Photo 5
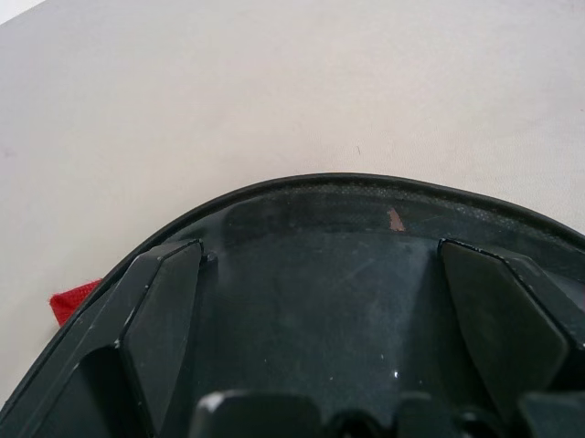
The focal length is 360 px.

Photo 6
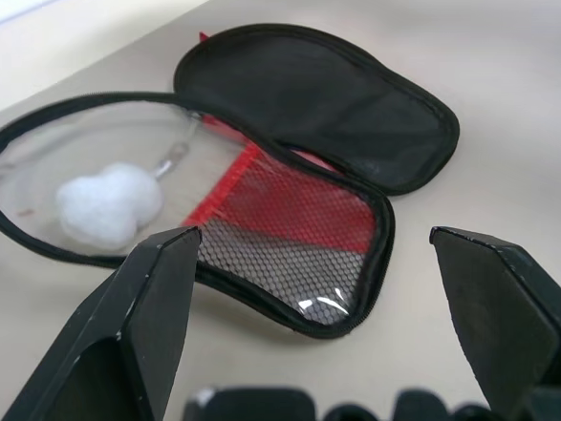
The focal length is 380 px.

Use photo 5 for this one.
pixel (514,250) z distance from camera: 9.7 cm
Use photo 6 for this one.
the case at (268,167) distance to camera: 24.0 cm
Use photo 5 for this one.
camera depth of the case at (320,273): 10.4 cm
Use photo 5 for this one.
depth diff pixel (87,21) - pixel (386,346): 14.3 cm
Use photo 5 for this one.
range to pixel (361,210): 11.4 cm
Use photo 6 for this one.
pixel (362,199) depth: 22.7 cm
